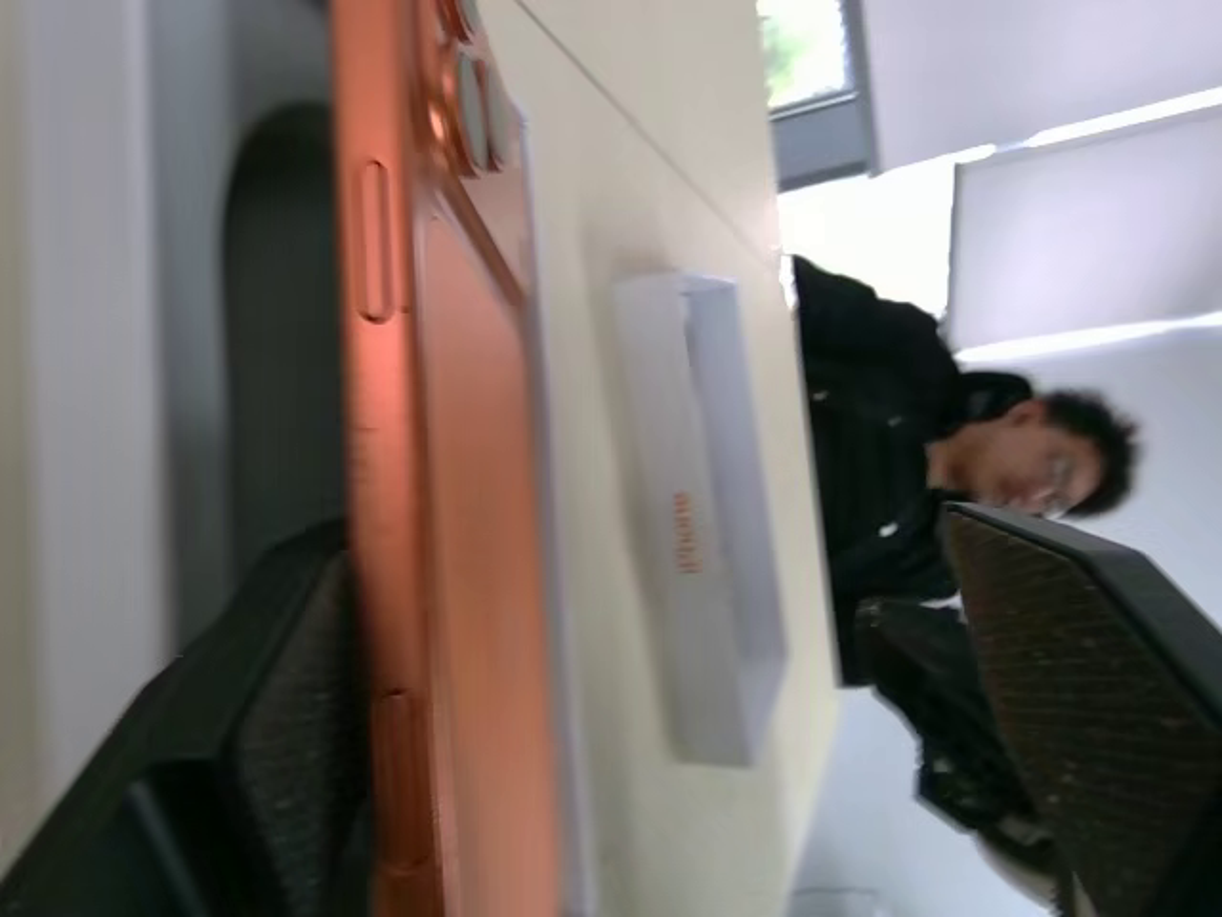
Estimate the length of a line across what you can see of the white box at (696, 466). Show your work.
Physical size: about 19.1 cm
Edge pixels: (672, 273), (735, 765)
Apparent size = sqrt((735 - 672)^2 + (765 - 273)^2) = 496 px
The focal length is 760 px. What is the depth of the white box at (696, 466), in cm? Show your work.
Depth = focal length * physical size / apparent size = 760 * 19.1 / 496 = 29.3 cm
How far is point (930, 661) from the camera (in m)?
0.19
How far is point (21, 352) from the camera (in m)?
0.08
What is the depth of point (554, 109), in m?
0.24
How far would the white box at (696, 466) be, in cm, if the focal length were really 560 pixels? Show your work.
Depth = focal length * physical size / apparent size = 560 * 19.1 / 496 = 21.6 cm
